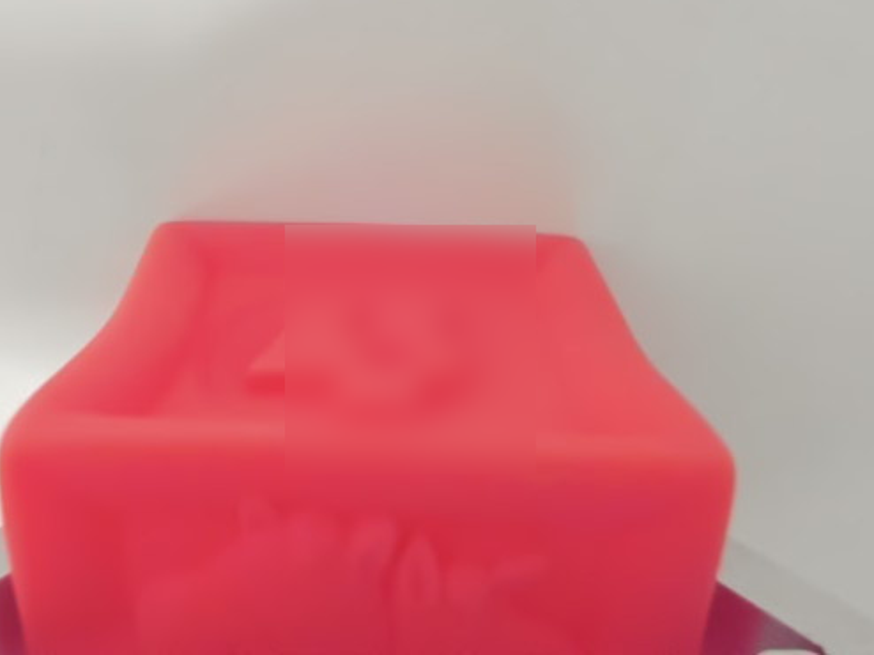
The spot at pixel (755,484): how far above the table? 0.0 centimeters
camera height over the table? 10.9 centimeters
